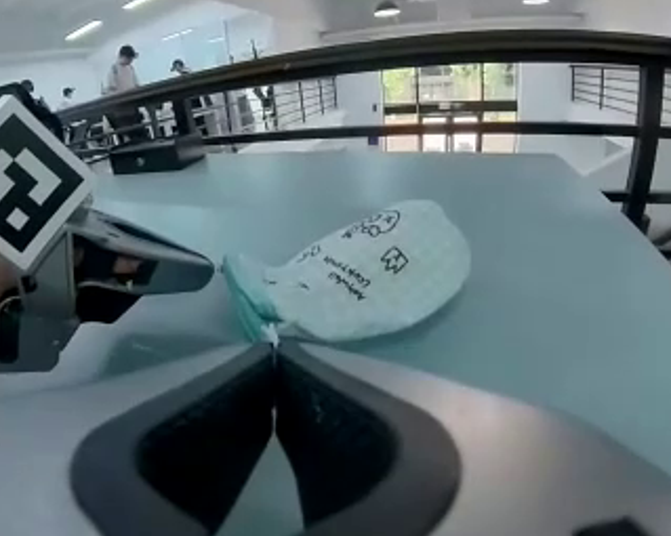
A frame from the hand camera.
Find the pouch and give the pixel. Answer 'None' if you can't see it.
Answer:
(362, 268)
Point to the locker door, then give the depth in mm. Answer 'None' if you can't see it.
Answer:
None
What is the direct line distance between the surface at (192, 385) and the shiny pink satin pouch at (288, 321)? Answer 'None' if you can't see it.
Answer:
None
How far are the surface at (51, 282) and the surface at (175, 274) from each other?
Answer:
85 mm
